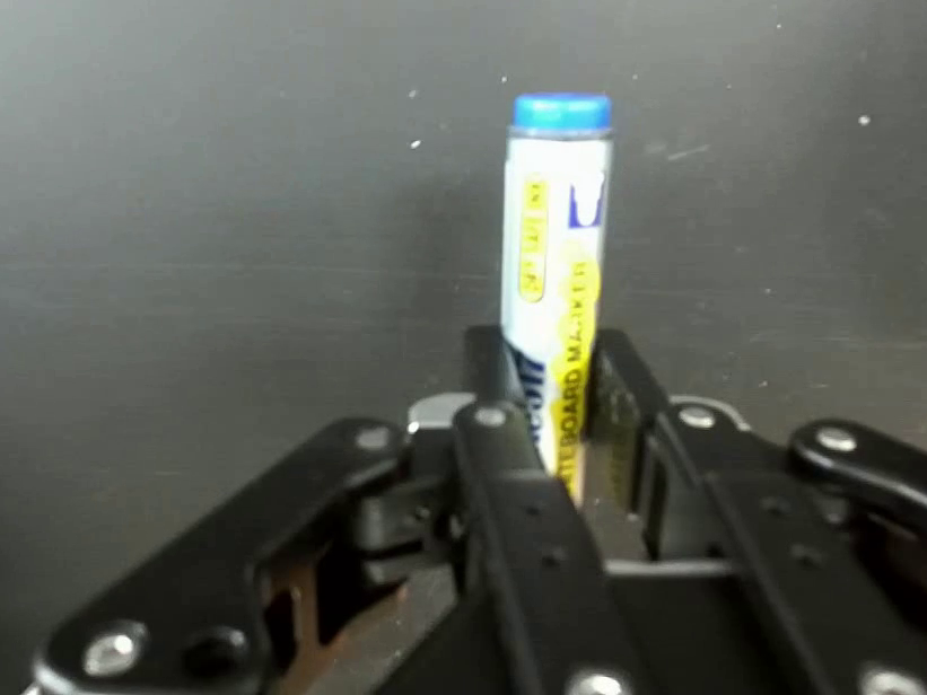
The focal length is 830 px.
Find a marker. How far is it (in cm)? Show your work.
Position in the image: (558, 232)
Opposite edges: (500, 292), (598, 301)
Span in pixels = √((598 − 500)² + (301 − 292)²) = 98 px
Actual span ≈ 1.8 cm
Distance = focal length × actual span ÷ span in pixels = 830 × 1.8 ÷ 98 = 15.2 cm
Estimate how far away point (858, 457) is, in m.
0.116
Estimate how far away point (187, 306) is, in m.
0.231
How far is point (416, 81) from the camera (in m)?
0.215
